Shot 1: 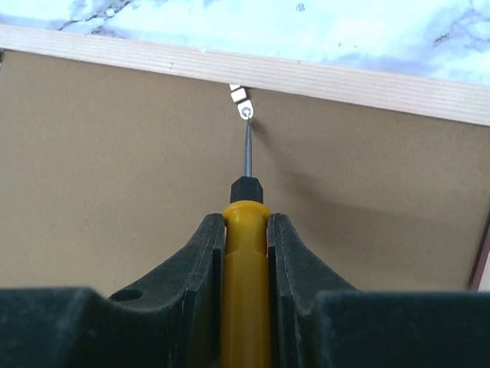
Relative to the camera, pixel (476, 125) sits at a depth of 0.15 m.
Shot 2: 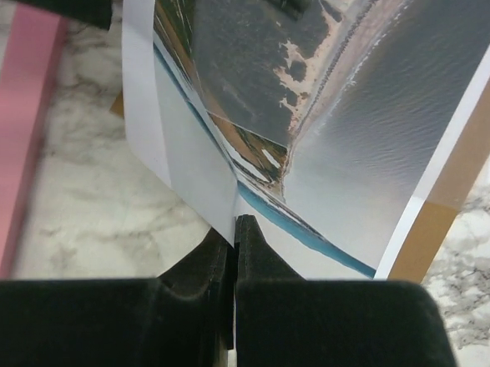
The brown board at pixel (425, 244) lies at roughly 0.30 m from the camera.
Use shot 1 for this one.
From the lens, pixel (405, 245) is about 0.17 m away.
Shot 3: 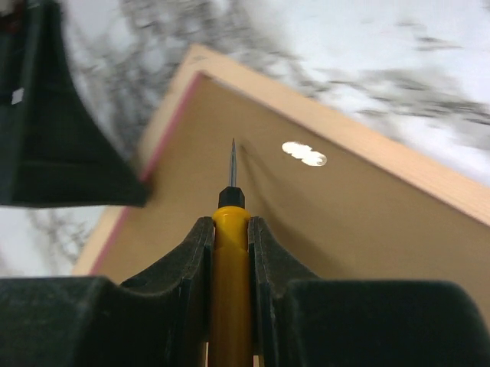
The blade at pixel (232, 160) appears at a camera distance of 0.19 m.
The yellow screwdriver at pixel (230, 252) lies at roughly 0.12 m from the camera.
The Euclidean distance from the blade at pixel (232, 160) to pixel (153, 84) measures 0.10 m.
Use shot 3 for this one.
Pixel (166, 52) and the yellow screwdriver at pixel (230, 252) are 0.19 m apart.
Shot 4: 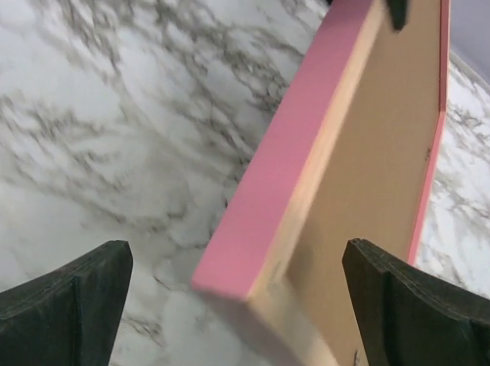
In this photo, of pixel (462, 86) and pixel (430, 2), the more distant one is pixel (462, 86).
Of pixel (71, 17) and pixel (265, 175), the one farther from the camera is pixel (71, 17).
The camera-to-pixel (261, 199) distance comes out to 0.12 m.
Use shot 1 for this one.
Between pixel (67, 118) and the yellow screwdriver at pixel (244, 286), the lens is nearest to the yellow screwdriver at pixel (244, 286).
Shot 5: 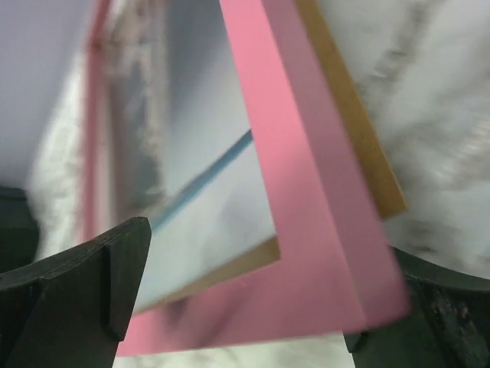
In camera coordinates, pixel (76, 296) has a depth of 0.09 m.
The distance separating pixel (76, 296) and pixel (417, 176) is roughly 0.17 m.
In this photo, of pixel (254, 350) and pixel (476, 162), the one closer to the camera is pixel (476, 162).
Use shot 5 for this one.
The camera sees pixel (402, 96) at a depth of 0.18 m.
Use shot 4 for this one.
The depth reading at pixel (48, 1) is 0.37 m.
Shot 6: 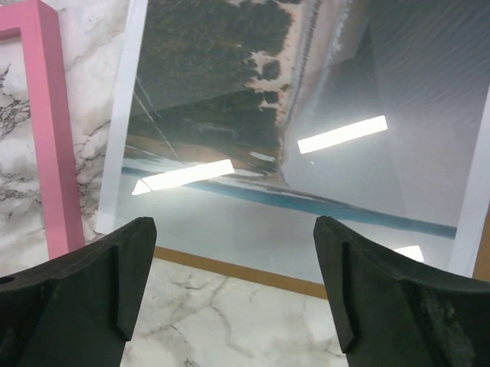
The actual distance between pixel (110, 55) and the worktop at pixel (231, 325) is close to 0.25 m.
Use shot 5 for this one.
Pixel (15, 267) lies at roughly 0.51 m from the camera.
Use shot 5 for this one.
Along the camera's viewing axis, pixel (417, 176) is 0.17 m out.
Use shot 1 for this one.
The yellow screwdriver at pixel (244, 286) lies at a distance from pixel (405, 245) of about 0.10 m.
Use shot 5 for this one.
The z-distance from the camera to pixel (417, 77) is 0.17 m.
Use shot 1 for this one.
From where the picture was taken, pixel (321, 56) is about 0.18 m away.
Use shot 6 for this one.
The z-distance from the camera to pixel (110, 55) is 0.26 m.
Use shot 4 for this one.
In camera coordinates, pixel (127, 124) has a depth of 0.36 m.
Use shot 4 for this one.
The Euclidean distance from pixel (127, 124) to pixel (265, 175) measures 0.26 m.
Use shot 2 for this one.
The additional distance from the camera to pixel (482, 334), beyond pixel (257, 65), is 0.13 m.
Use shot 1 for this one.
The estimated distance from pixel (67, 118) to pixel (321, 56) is 0.16 m.
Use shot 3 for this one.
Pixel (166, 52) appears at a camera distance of 0.24 m.
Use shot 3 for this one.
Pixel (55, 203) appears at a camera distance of 0.16 m.
